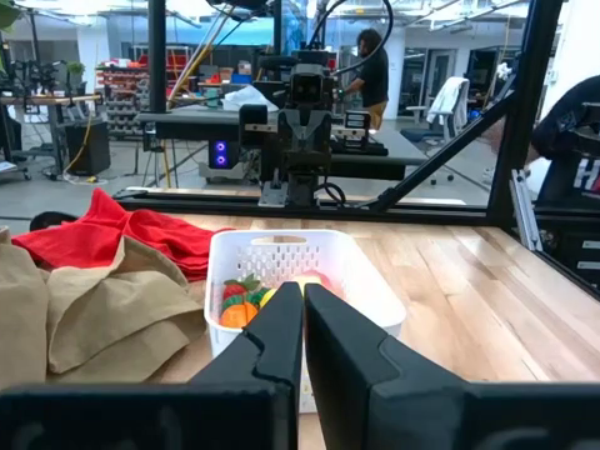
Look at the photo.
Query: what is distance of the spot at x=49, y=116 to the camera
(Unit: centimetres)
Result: 330.5 cm
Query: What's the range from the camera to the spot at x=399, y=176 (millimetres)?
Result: 996 mm
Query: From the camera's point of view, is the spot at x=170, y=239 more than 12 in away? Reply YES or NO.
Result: YES
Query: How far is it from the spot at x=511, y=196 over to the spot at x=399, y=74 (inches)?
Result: 153.9 in
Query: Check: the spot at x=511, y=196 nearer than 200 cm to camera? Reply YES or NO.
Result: YES
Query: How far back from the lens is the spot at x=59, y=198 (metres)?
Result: 2.894 m
